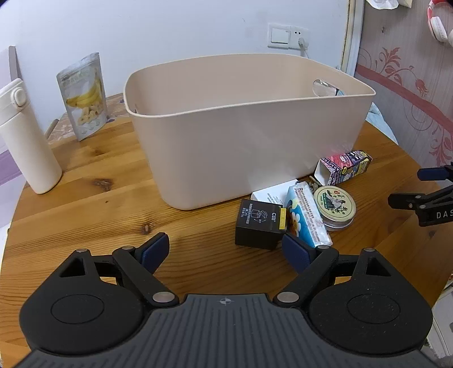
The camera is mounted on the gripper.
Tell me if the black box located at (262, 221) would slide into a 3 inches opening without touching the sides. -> yes
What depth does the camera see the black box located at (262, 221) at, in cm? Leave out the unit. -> 17.9
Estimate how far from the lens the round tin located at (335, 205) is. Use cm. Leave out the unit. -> 20.3
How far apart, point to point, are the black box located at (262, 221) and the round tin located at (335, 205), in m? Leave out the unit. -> 0.090
